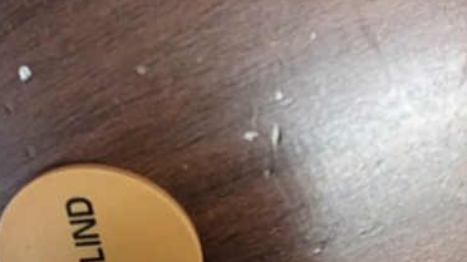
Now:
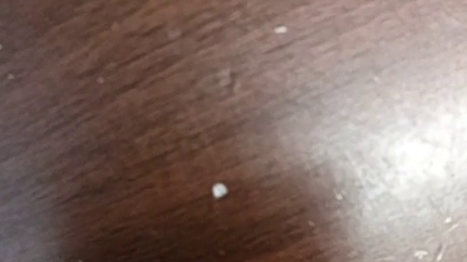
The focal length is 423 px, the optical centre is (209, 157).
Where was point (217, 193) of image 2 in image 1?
[21, 74]
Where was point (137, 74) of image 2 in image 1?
out of view
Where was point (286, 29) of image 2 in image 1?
out of view
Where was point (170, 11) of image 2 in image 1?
out of view
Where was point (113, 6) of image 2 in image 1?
out of view
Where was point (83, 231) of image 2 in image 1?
out of view
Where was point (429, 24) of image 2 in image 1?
out of view
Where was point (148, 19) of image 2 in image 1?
out of view
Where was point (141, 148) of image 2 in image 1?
out of view
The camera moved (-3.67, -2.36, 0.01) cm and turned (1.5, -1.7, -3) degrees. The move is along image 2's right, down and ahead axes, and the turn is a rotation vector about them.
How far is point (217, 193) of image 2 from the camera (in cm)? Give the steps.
In image 1: (21, 74)
Lens distortion: too large to triangulate
Estimated depth ≈ 8.1 cm
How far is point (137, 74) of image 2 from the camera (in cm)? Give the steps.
In image 1: out of view, so can't triangulate
Estimated depth ≈ 7.4 cm
